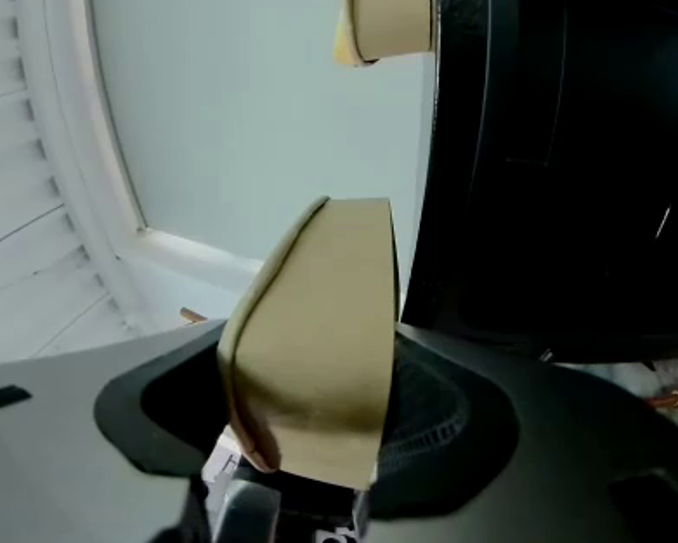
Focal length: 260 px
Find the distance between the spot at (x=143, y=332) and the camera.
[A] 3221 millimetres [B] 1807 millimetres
[B] 1807 millimetres

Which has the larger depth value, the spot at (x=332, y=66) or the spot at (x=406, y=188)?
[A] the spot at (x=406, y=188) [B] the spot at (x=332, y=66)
[A] the spot at (x=406, y=188)

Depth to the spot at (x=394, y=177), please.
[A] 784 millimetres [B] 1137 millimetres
[A] 784 millimetres

